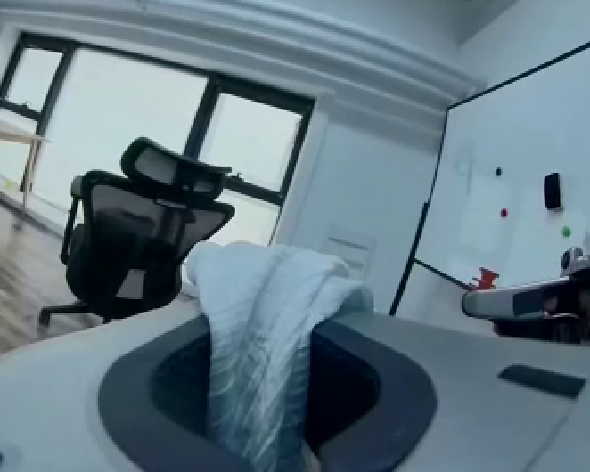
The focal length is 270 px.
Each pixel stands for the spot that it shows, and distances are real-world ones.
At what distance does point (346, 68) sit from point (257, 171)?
3.588ft

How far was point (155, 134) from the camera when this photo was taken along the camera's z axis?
79.14 inches

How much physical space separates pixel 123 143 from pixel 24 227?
44.95 inches

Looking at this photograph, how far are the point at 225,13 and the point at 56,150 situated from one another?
84.90 inches

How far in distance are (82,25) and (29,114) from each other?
46.15 inches

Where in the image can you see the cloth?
(259, 292)

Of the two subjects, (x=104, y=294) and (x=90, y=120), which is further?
(x=90, y=120)

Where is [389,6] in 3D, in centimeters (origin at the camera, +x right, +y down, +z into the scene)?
(83.6, -172.5, 159.7)

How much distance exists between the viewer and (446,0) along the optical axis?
1625 mm

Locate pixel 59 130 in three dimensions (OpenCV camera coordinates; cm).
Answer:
(-231.5, -90.7, 189.7)

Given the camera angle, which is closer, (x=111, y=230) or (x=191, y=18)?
(x=111, y=230)

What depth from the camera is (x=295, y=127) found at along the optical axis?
2.123m

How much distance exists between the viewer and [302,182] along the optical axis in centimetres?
191.3

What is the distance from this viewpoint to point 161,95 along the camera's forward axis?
194.1 cm

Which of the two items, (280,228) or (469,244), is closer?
(469,244)

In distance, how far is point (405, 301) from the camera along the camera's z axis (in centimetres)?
197.7

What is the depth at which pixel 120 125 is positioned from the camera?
1960 millimetres

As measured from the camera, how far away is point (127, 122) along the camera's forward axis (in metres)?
1.960
